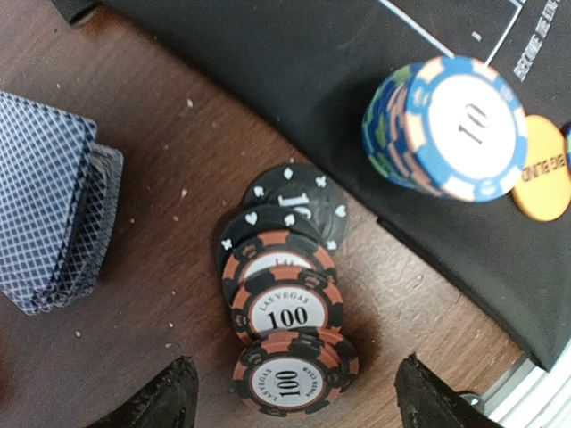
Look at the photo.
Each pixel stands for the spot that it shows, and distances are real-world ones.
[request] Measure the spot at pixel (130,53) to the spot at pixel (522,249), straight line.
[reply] 18.8 cm
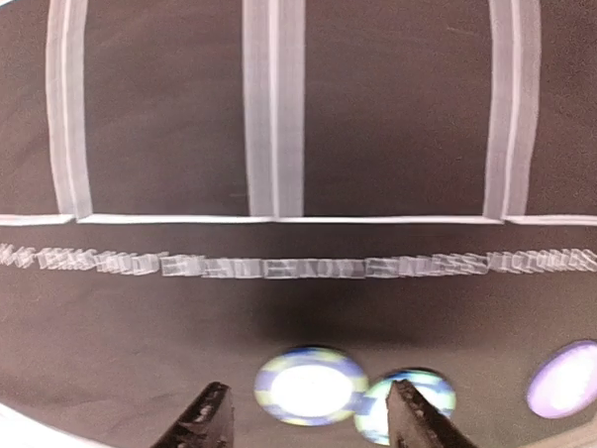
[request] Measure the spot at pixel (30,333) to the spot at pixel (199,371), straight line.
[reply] 9.4 cm
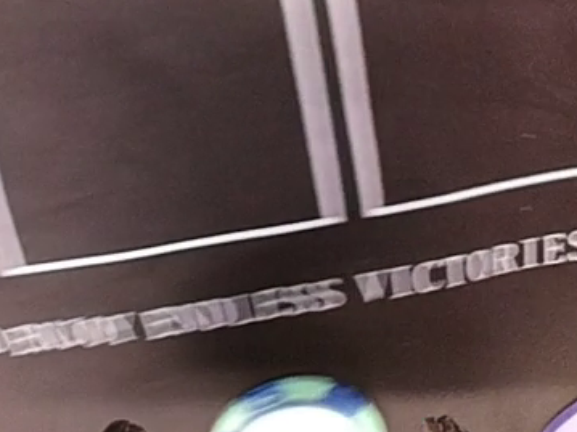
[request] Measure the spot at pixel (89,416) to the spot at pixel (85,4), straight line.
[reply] 9.2 cm
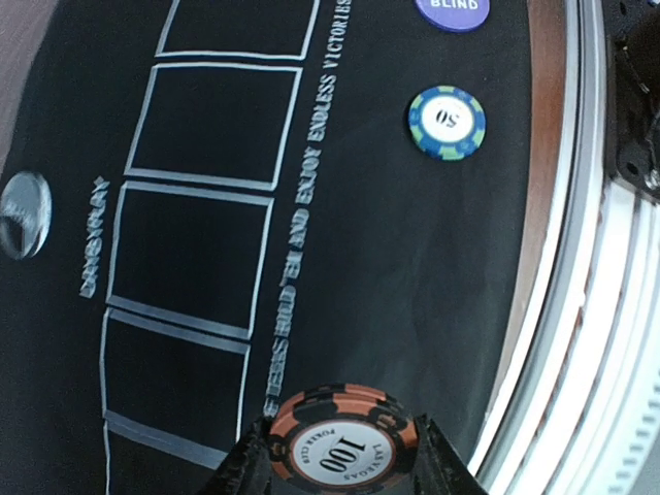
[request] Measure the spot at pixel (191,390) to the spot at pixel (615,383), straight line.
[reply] 25.5 cm
